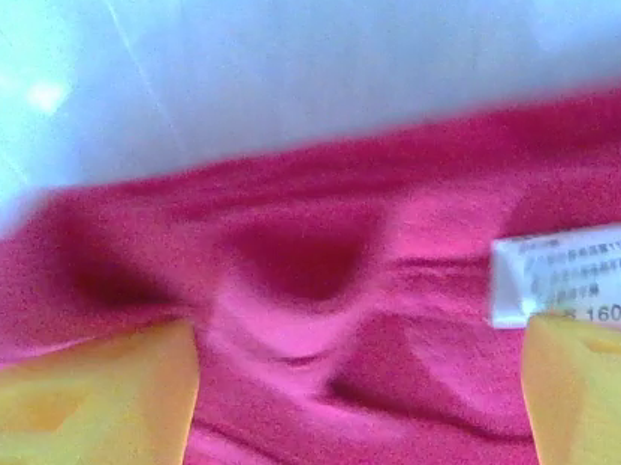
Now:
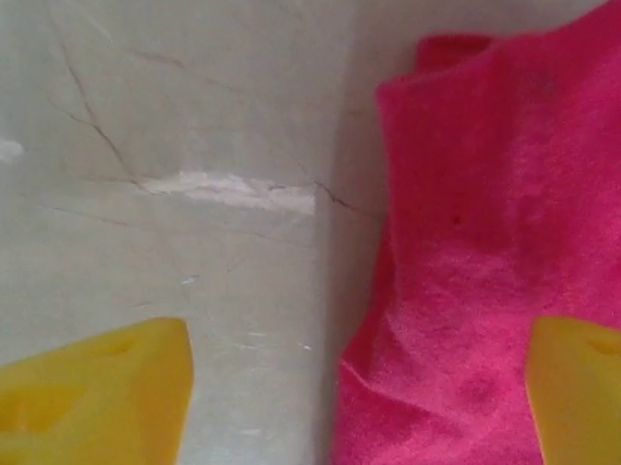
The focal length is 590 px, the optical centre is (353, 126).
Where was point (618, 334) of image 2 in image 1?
on the gripper
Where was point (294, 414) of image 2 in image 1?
out of view
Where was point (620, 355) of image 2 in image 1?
on the gripper
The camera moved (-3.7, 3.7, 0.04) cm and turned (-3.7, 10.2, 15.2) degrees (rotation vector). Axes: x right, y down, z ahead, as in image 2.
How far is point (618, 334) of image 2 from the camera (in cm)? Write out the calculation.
Same point in image 1: it moves with the camera, so can't triangulate
Depth by eye ≈ 8.1 cm
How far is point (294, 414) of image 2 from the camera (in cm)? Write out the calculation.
Same point in image 1: out of view, so can't triangulate
Depth by eye ≈ 15.3 cm
